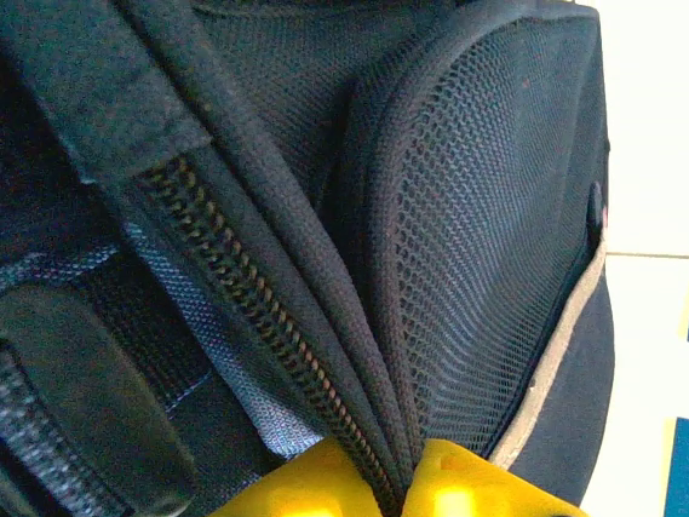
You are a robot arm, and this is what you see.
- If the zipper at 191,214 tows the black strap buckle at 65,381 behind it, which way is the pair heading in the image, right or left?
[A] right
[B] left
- [A]
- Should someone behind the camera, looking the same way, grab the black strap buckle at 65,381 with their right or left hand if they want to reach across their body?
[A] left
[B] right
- [B]
